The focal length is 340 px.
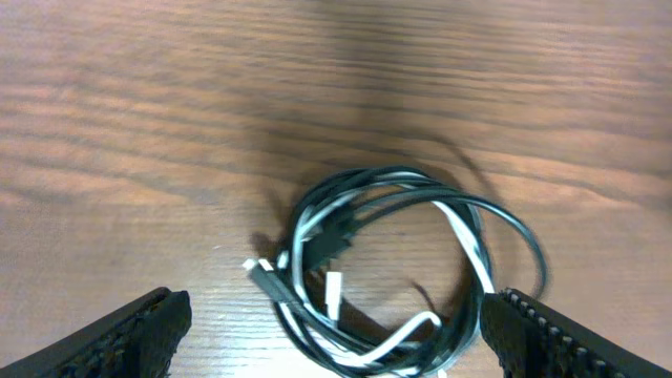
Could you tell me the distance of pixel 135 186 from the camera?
0.198m

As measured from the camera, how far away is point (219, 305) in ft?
0.639

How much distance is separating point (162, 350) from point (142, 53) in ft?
0.633

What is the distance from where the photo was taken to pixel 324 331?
7.08 inches

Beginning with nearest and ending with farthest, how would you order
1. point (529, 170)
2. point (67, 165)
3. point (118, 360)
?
point (118, 360) < point (67, 165) < point (529, 170)

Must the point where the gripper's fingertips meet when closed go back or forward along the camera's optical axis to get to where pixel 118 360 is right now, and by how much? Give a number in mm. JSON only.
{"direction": "back", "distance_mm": 31}

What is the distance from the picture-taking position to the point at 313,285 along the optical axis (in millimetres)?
199

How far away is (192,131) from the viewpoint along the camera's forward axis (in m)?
0.205

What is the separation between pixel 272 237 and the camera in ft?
0.661

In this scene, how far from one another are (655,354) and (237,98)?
0.306m

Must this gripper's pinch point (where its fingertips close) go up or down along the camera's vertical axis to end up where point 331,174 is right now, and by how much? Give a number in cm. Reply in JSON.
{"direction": "up", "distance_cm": 4.3}

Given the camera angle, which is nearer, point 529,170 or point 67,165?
point 67,165

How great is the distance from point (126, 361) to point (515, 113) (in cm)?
23.8

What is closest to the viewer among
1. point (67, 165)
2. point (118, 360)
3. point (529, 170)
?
point (118, 360)

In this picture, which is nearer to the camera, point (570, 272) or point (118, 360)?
point (118, 360)

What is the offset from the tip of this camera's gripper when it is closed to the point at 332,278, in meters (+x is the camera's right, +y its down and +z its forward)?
(-0.002, 0.015, 0.092)

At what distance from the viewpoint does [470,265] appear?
0.209 metres

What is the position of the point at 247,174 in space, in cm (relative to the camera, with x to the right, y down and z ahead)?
(-5.5, -0.9, 20.4)

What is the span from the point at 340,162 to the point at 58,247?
0.553ft

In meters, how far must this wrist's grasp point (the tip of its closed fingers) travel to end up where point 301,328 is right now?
0.101

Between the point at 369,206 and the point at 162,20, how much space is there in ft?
0.567

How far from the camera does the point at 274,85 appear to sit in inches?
8.36

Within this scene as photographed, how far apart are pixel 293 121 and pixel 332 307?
0.112 m

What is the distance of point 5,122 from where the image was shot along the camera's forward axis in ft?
0.644

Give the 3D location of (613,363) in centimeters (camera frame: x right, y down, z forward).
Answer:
(4.8, 3.1, 6.0)

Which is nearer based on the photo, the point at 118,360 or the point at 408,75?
the point at 118,360

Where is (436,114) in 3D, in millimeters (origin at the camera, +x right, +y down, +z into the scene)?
(63, -48, 219)
